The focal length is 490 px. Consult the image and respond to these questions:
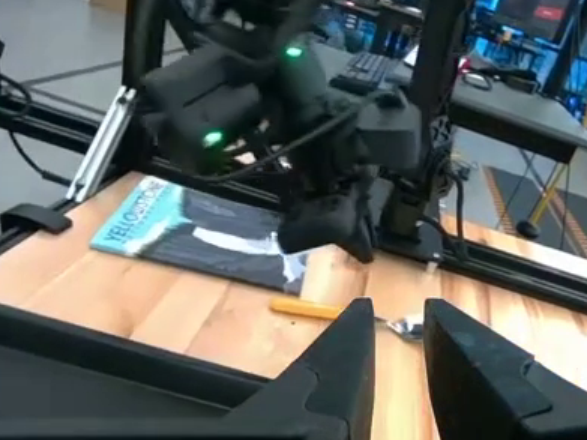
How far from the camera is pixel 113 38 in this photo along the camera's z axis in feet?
14.73

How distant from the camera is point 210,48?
13.08 inches

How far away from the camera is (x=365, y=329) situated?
0.09 m

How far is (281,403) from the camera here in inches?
2.42

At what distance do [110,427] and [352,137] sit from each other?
0.35 meters

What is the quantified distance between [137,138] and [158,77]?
1.230 ft

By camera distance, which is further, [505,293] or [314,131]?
[505,293]

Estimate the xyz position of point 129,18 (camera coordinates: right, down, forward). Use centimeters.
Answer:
(-19.0, -23.8, 61.0)

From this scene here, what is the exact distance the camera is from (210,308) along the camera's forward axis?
1.580 ft

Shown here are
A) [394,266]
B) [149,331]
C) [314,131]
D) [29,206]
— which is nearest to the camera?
[314,131]

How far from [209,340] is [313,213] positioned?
0.17 meters

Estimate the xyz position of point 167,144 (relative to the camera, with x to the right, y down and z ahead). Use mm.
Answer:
(-82, -49, 337)

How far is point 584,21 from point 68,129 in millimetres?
1205

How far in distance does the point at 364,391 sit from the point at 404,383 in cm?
40.7

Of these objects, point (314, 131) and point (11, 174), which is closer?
point (314, 131)

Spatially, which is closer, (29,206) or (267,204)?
(29,206)

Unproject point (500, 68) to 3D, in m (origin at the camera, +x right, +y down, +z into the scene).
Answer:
(0.588, -0.431, 1.323)

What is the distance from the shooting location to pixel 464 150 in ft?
12.75

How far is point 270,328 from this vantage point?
47.3 cm

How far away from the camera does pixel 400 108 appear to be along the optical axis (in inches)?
15.23

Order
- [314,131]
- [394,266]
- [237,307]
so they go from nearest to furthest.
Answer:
[314,131] < [237,307] < [394,266]

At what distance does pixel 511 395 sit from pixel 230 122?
292 mm

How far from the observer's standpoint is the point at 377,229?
650 mm
